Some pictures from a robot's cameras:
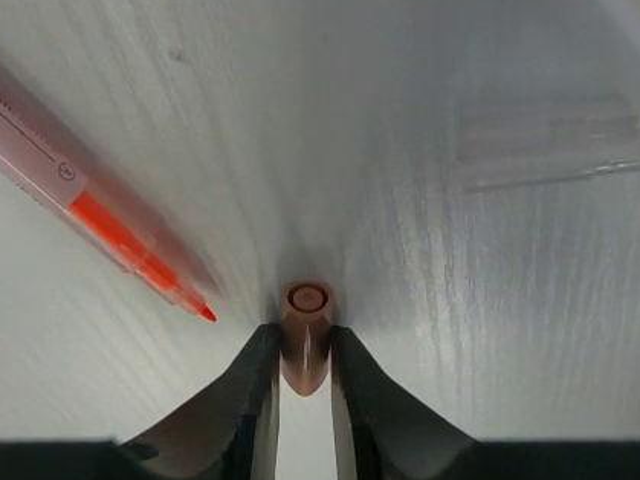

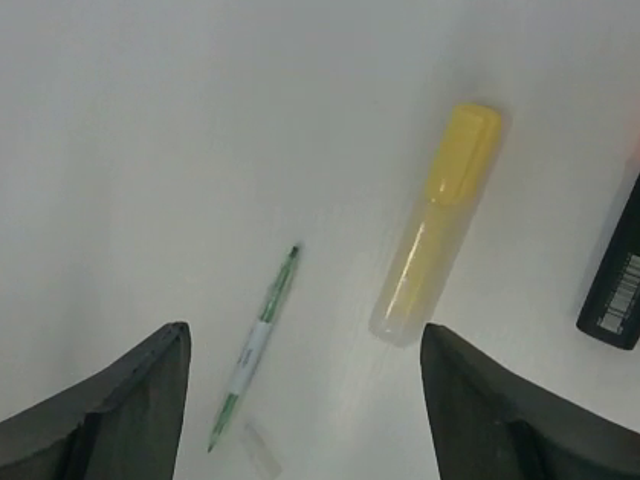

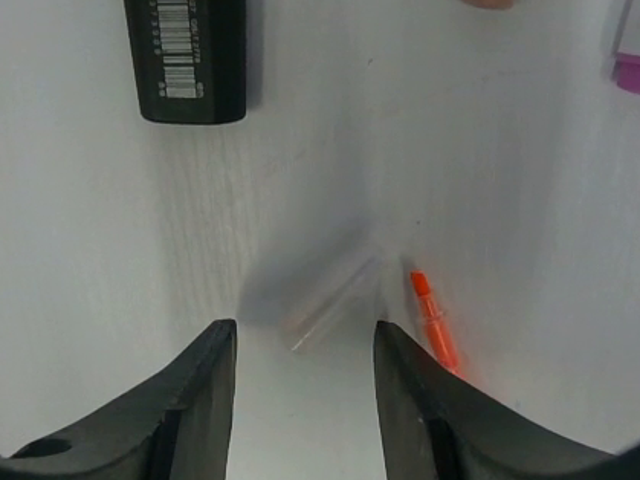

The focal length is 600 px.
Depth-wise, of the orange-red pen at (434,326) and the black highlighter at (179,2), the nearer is the black highlighter.
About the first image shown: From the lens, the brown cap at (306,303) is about 13.8 cm away.
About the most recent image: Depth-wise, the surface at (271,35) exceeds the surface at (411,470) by 3.5 cm.
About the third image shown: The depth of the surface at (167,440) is 7.9 cm.
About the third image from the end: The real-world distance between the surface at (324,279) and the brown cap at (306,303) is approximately 0.7 cm.
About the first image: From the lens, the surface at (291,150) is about 11.4 cm away.
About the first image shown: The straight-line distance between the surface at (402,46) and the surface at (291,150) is 2.8 cm.
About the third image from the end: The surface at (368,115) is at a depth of 10.9 cm.
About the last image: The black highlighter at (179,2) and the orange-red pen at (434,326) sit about 9.0 cm from each other.
